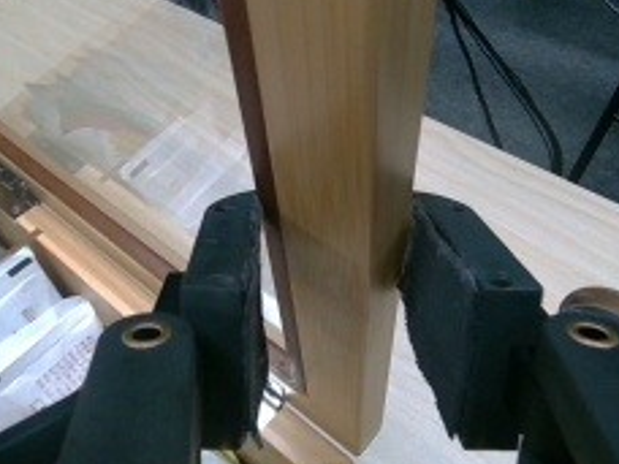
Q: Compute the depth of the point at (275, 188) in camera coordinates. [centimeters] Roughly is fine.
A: about 9 cm
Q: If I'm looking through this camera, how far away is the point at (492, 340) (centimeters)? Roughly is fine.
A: about 7 cm
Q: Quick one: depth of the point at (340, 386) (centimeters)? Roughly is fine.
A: about 15 cm
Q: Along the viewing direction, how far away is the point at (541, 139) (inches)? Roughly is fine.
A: about 52 in
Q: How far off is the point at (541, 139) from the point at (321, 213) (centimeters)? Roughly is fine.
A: about 135 cm
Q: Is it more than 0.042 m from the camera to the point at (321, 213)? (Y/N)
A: Y
